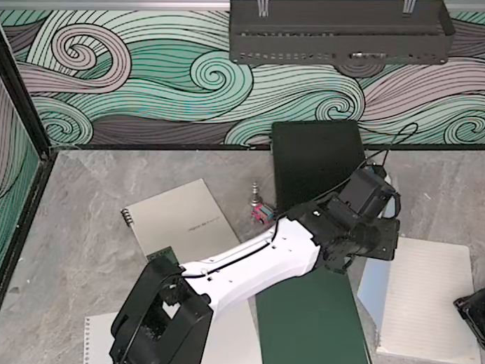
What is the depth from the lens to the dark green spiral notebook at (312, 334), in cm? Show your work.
Real size ≈ 19.0 cm
Edge pixels: (261, 340), (363, 328)
Size in the image = sqrt((363 - 261)^2 + (340 - 328)^2) = 103 px
Focal length ≈ 510 px
Depth = focal length * real size / size in the image = 510 * 19.0 / 103 = 94.1 cm
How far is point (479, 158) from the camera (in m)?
1.226
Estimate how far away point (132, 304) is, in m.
0.553
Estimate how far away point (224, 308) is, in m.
0.555
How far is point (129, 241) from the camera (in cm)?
107.2
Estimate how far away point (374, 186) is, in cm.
68.0
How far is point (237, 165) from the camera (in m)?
1.209
